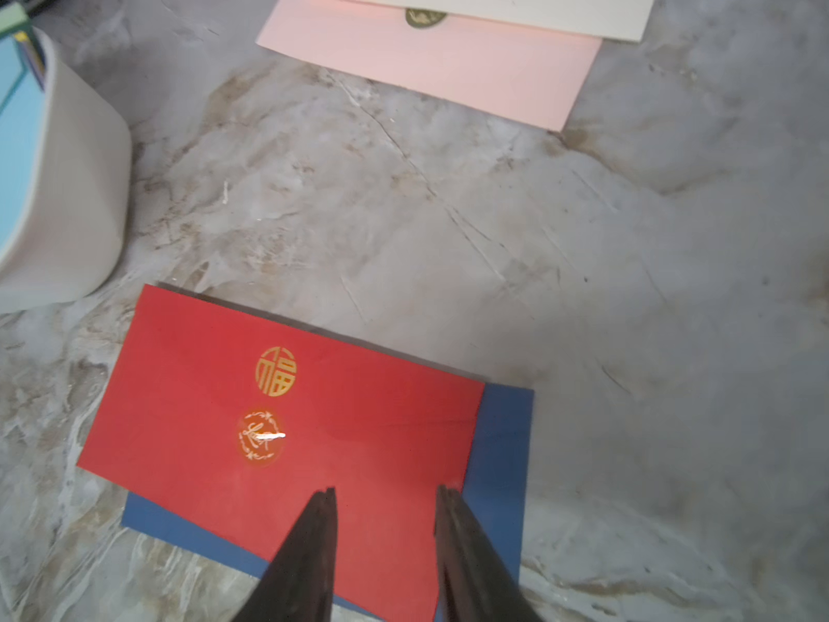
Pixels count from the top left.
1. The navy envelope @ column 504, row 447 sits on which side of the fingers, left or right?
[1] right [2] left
[1] right
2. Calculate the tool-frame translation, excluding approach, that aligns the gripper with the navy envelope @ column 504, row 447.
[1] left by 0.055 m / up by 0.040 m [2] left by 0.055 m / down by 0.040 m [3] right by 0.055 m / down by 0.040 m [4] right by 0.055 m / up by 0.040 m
[3] right by 0.055 m / down by 0.040 m
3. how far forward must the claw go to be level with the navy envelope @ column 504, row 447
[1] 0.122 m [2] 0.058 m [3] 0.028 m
[2] 0.058 m
